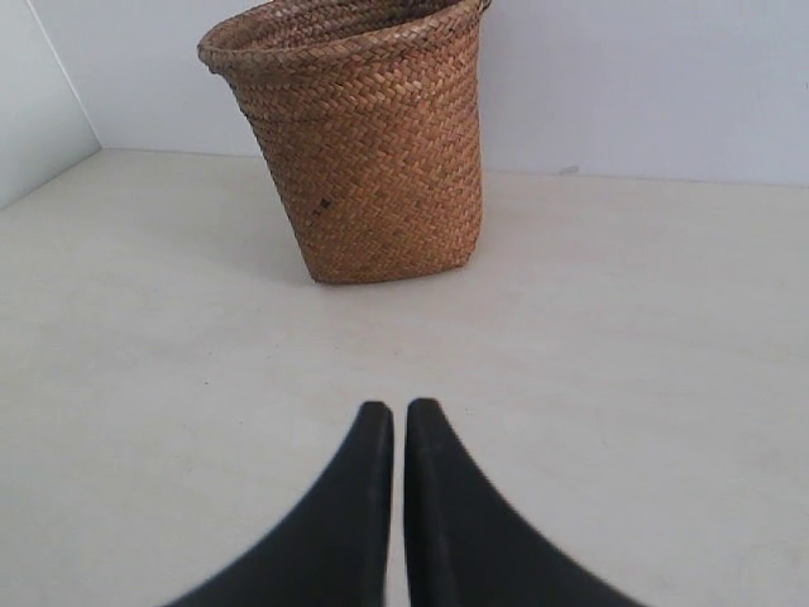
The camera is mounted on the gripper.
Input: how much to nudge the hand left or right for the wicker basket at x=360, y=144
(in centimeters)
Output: 2.8cm left
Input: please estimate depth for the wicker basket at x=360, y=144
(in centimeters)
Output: 50.5cm
